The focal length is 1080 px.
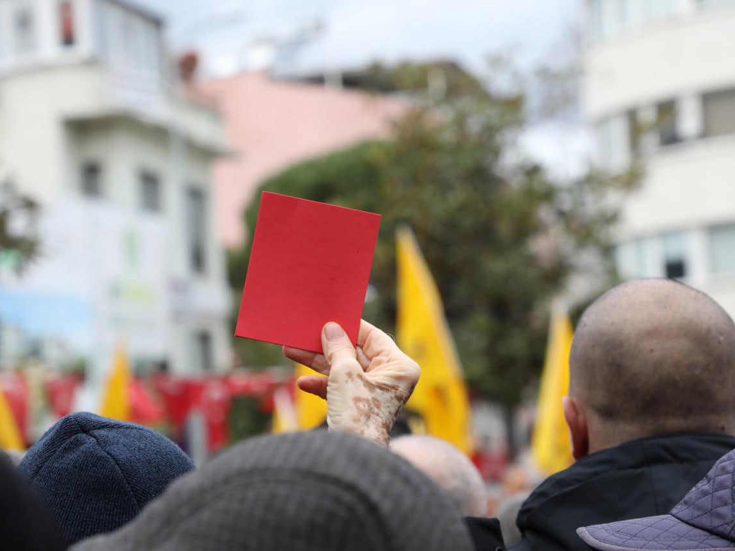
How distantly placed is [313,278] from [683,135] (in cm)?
2036

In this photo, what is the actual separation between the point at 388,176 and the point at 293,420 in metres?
6.42

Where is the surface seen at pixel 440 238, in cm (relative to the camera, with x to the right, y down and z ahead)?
(115, -58, 1698)

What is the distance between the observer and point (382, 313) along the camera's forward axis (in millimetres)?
17692

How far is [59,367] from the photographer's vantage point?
16474 millimetres

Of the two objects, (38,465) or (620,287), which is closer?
(38,465)

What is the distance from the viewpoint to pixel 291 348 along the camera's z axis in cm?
187

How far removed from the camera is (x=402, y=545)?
1.04 m

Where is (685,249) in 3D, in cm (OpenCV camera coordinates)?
(609, -51, 2070)

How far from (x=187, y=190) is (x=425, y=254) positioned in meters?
10.9

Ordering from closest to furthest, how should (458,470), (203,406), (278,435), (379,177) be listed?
(278,435)
(458,470)
(203,406)
(379,177)

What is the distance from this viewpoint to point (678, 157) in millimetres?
20857

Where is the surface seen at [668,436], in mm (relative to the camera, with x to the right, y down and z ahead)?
(641, 344, 2301)

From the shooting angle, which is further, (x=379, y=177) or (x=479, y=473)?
(x=379, y=177)

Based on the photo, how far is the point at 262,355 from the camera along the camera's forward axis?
66.8ft

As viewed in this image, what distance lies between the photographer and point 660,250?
2092 centimetres

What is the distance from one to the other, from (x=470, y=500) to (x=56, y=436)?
1.74m

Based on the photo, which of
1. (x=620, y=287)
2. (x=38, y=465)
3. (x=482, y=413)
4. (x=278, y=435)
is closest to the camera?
(x=278, y=435)

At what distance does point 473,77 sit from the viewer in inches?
663

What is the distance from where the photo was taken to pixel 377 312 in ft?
56.1

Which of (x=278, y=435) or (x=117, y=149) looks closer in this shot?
(x=278, y=435)

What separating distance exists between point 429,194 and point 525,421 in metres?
15.1

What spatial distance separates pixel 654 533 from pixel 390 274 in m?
15.4
